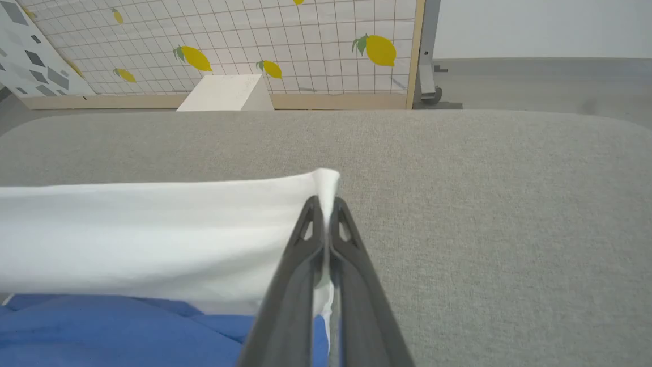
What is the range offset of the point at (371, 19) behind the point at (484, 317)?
about 19.7 inches

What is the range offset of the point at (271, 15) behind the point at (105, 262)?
about 23.3 inches

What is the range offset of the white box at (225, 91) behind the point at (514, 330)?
about 26.2 inches

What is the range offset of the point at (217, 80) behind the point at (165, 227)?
about 30.6 inches

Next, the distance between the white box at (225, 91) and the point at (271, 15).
about 10.5 inches

